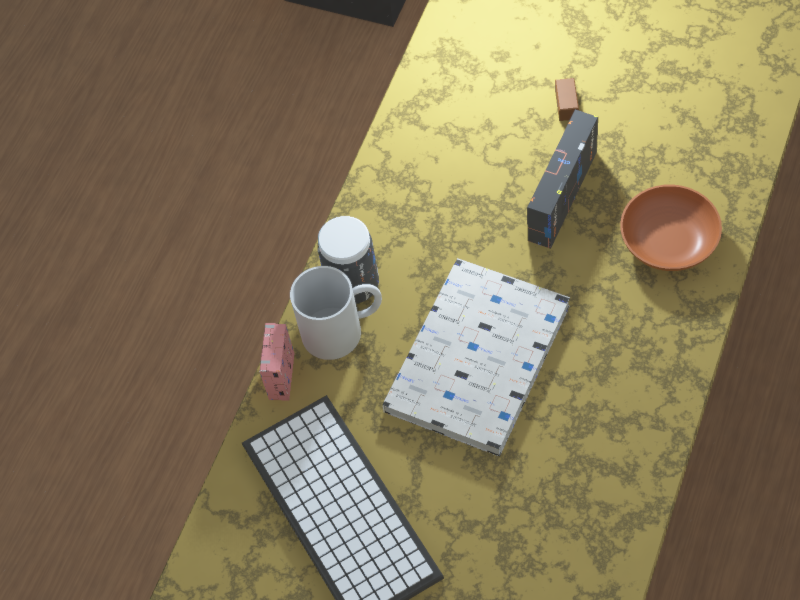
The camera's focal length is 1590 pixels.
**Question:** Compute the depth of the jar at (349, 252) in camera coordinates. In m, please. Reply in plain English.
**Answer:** 2.11 m from the camera.

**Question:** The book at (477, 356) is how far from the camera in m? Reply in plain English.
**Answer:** It's about 2.13 m away.

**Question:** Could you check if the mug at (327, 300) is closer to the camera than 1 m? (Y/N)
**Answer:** N.

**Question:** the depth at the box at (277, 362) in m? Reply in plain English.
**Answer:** I'd estimate 2.08 m.

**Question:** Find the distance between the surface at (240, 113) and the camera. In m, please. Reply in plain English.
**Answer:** Depth: 3.36 m.

